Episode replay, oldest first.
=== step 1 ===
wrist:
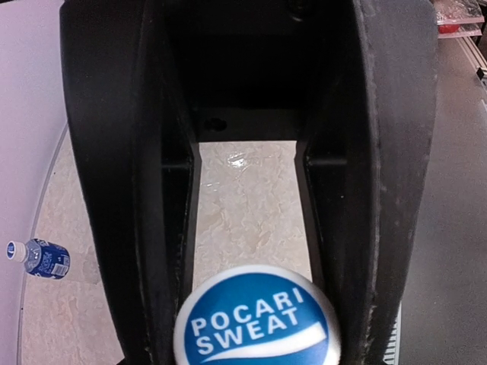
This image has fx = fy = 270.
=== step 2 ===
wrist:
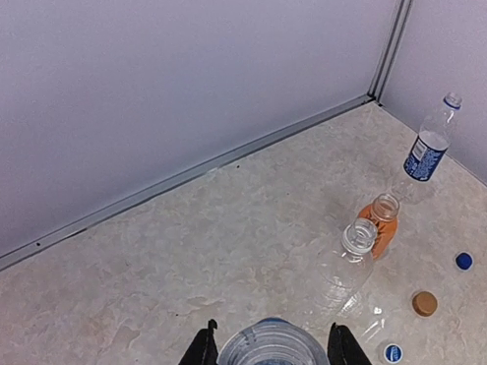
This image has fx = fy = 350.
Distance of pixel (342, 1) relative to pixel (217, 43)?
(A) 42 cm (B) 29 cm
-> (B) 29 cm
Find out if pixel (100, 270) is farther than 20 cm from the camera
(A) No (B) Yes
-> (B) Yes
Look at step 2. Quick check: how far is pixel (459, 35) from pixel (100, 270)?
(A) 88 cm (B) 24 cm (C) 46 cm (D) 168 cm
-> (A) 88 cm
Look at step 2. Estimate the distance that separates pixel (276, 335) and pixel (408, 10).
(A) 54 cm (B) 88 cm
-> (B) 88 cm
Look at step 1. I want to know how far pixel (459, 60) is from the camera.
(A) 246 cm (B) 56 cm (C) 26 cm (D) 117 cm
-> (B) 56 cm
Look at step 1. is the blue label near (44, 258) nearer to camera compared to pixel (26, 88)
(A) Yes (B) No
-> (A) Yes
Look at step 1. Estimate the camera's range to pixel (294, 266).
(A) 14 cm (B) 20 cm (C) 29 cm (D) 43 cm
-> (D) 43 cm
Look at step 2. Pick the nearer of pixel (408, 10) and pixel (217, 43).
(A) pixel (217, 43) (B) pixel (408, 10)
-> (A) pixel (217, 43)
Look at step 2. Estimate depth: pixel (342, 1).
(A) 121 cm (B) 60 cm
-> (B) 60 cm
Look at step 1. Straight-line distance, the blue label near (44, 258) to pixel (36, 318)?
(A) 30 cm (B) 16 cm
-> (A) 30 cm
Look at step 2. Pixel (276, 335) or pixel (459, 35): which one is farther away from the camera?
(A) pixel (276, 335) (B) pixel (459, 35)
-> (B) pixel (459, 35)
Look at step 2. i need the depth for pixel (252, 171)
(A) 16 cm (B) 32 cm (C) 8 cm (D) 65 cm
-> (D) 65 cm
